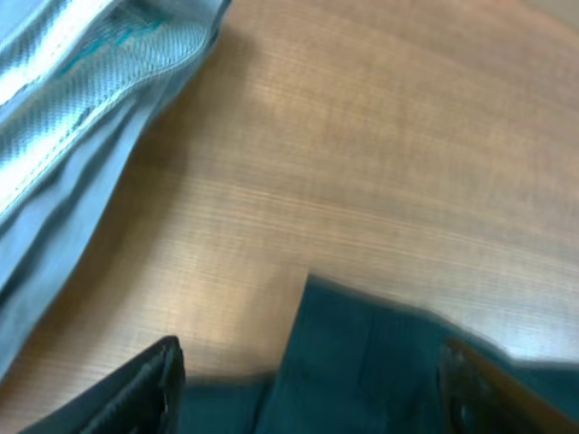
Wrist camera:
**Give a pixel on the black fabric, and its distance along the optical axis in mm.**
(374, 361), 206 millimeters

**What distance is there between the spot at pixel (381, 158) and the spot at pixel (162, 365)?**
195 millimeters

